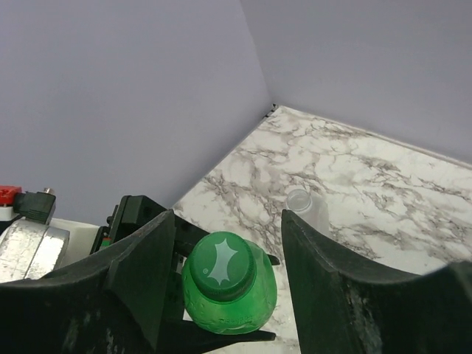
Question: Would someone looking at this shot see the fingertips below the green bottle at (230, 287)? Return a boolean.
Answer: False.

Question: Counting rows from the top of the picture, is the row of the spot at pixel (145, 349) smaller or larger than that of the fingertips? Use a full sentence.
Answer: The row number is larger for the spot at pixel (145, 349).

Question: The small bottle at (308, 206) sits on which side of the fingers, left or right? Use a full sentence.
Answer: To line up with the small bottle at (308, 206), the gripper must shift right.

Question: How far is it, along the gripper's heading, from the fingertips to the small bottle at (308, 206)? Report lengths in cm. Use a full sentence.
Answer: The approach-axis offset between the TCP and the small bottle at (308, 206) is 17.3 centimetres.

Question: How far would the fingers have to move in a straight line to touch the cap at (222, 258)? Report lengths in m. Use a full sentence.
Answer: The cap at (222, 258) sits 0.021 metres from the gripper's fingertips.

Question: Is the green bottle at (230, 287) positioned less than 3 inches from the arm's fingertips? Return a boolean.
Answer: True

